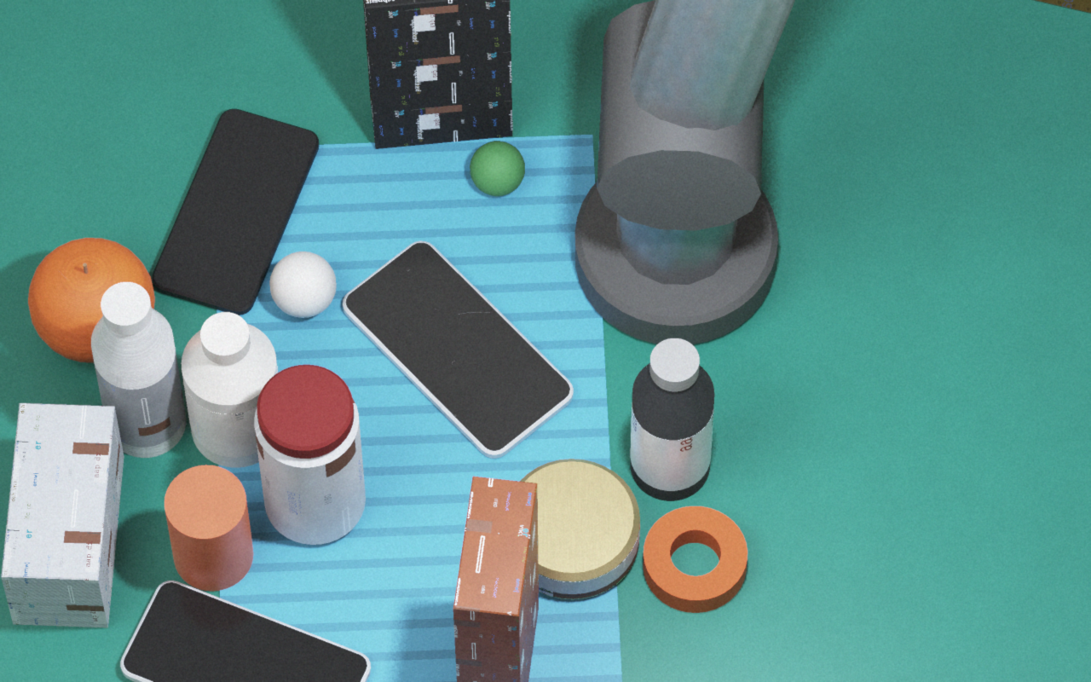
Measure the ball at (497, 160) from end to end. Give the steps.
Actual size ≈ 3.5 cm
Edge pixels: (497, 141), (497, 195)
Apparent size = 195 − 141 = 54 px
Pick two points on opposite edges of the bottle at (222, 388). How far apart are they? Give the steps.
Actual size ≈ 4.8 cm
Edge pixels: (183, 380), (258, 396)
Apparent size = √((258 − 183)² + (396 − 380)²) = 77 px
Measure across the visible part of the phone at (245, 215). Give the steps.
Actual size ≈ 6.9 cm
Edge pixels: (188, 191), (283, 231)
Apparent size = √((283 − 188)² + (231 − 191)²) = 103 px
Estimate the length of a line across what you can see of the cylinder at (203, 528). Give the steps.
Actual size ≈ 4.9 cm
Edge pixels: (170, 533), (249, 522)
Apparent size = √((249 − 170)² + (533 − 522)²) = 80 px
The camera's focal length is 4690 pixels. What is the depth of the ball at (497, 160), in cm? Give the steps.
Depth = focal length × actual size / apparent size = 4690 × 3.5 / 54 = 304.0 cm
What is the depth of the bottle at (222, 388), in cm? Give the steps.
Depth = focal length × actual size / apparent size = 4690 × 4.8 / 77 = 292.4 cm
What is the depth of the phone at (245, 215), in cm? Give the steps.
Depth = focal length × actual size / apparent size = 4690 × 6.9 / 103 = 314.2 cm
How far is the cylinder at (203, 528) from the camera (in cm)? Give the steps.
Depth = focal length × actual size / apparent size = 4690 × 4.9 / 80 = 287.3 cm
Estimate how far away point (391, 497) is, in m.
2.973
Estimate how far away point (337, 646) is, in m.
2.916
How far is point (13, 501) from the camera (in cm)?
289.4
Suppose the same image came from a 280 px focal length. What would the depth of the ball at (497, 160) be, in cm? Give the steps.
Depth = focal length × actual size / apparent size = 280 × 3.5 / 54 = 18.1 cm
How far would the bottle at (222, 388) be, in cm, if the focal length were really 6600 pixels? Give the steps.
Depth = focal length × actual size / apparent size = 6600 × 4.8 / 77 = 411.4 cm
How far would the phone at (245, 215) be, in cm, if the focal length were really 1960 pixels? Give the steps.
Depth = focal length × actual size / apparent size = 1960 × 6.9 / 103 = 131.3 cm
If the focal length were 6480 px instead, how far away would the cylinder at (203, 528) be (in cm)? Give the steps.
Depth = focal length × actual size / apparent size = 6480 × 4.9 / 80 = 396.9 cm
